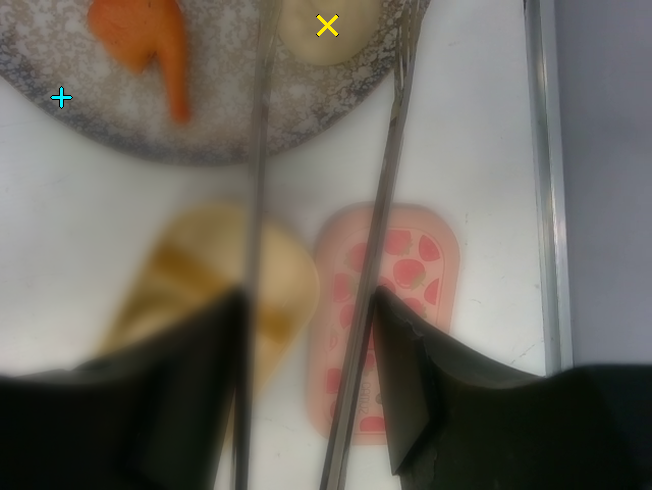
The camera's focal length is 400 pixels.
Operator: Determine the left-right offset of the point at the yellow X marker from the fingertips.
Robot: right: 0.6 cm
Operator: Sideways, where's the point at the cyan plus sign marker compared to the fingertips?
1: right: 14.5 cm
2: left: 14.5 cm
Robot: 2: left: 14.5 cm
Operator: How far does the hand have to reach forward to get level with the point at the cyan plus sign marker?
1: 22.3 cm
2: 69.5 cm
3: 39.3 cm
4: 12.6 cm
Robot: 4: 12.6 cm
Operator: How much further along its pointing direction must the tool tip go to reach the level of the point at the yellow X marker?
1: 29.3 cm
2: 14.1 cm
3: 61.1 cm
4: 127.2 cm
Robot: 2: 14.1 cm
